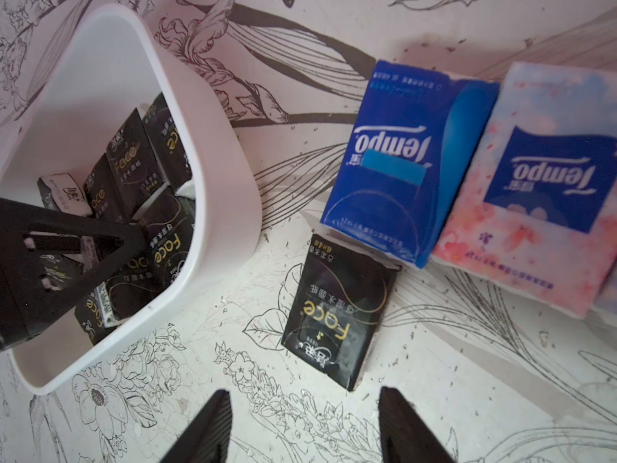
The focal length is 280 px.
[request] Would a person facing the camera need to reach to their right to get the pink floral tissue packet at (580, 139)?
[reply] no
[request] From the camera's view, is the claim 'the blue packet at (423, 116) is not left of the pink floral tissue packet at (580, 139)' mistaken?
[reply] yes
[request] To slide the blue packet at (423, 116) away from the centre of the photo, which side of it should I push, right or left?
[reply] left
